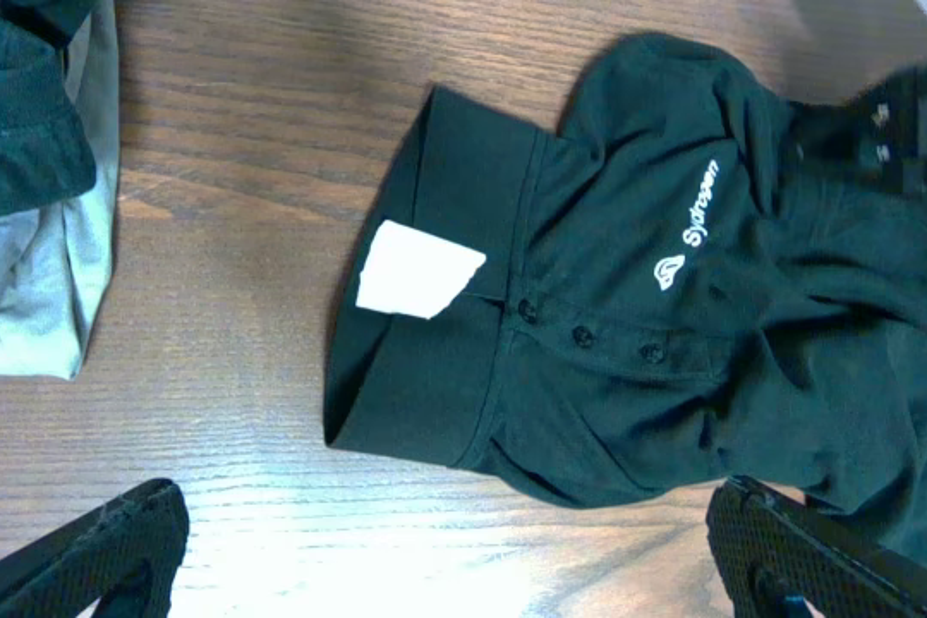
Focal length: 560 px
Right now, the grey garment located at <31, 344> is 22 centimetres from the gripper tips.
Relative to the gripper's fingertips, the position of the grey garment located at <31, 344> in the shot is higher.
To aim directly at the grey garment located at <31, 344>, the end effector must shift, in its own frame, down.
